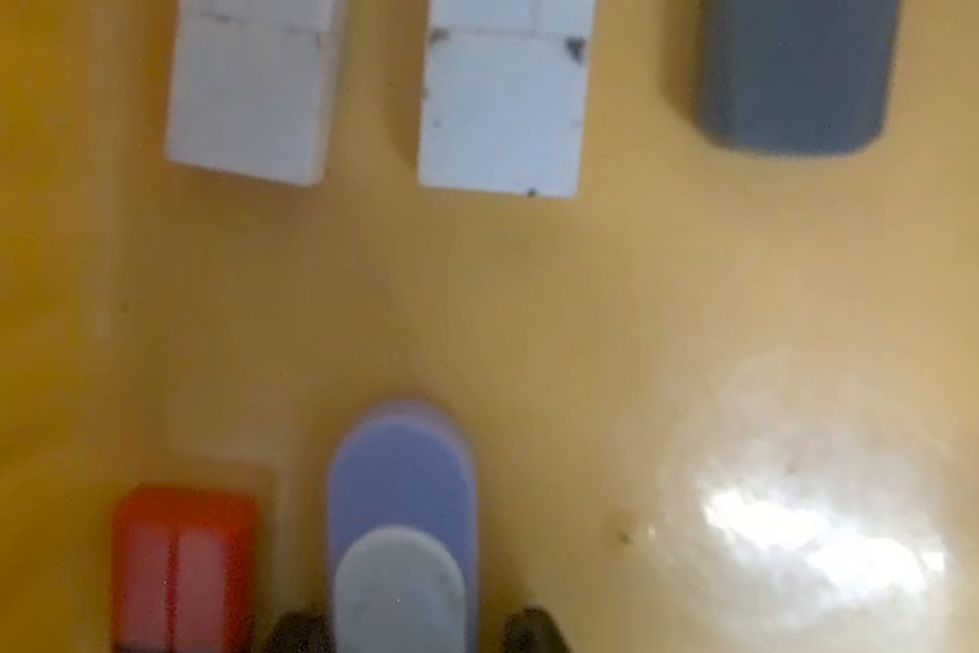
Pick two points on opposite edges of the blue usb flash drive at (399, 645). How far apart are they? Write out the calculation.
Actual size ≈ 1.6 cm
Edge pixels: (335, 645), (477, 645)
Apparent size = 477 − 335 = 142 px
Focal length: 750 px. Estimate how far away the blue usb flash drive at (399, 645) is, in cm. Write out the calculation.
Distance = focal length × actual size ÷ apparent size = 750 × 1.6 ÷ 142 = 8.5 cm
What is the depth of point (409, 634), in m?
0.08
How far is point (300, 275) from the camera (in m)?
0.09
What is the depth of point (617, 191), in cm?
8.8
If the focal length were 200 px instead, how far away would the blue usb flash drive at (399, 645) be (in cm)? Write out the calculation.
Distance = focal length × actual size ÷ apparent size = 200 × 1.6 ÷ 142 = 2.3 cm
